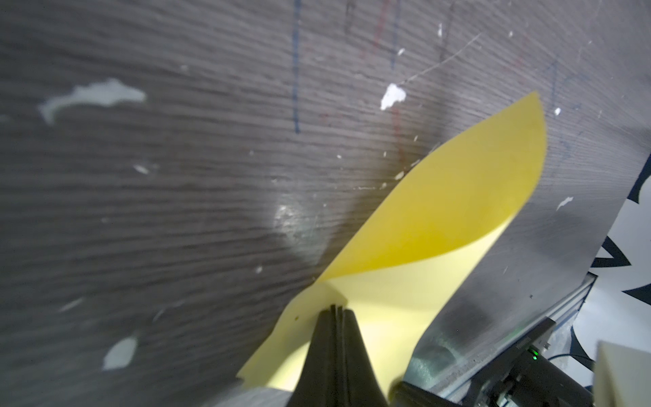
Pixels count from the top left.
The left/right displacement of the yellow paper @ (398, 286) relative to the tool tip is 3 cm to the right.
